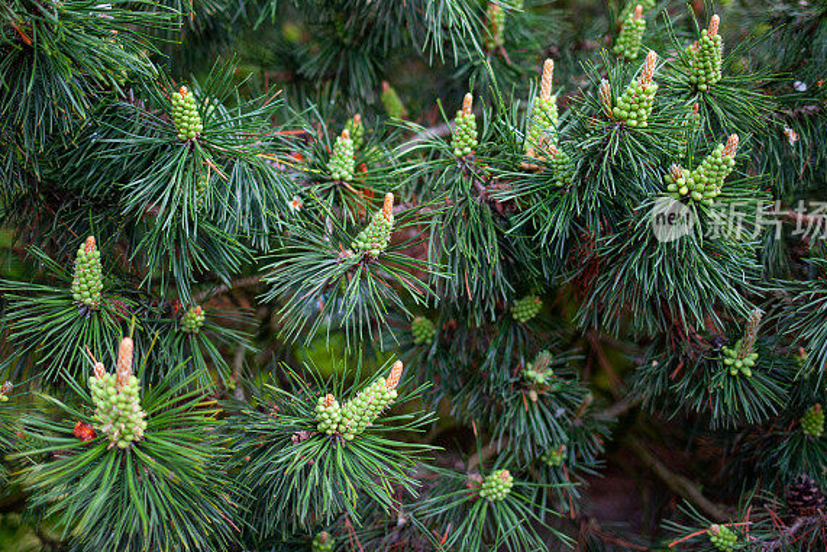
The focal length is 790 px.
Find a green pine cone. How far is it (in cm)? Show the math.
Pixel: (118, 409)
Edges: (106, 373), (129, 445)
Apparent span = sqrt((129 - 106)^2 + (445 - 373)^2) = 76 px
Physical span: about 4.0 cm
Depth = focal length * physical span / apparent span = 790 * 4.0 / 76 = 41.6 cm
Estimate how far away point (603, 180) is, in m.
0.500
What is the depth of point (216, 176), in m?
0.508
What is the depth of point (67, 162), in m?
0.551
